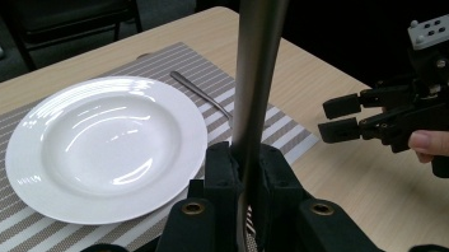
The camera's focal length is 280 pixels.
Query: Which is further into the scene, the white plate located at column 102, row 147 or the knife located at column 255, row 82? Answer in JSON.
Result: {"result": "white plate"}
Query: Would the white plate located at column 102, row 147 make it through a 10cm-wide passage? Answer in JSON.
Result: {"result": false}
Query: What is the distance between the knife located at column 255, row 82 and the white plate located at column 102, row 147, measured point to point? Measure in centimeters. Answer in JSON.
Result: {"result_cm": 29.9}
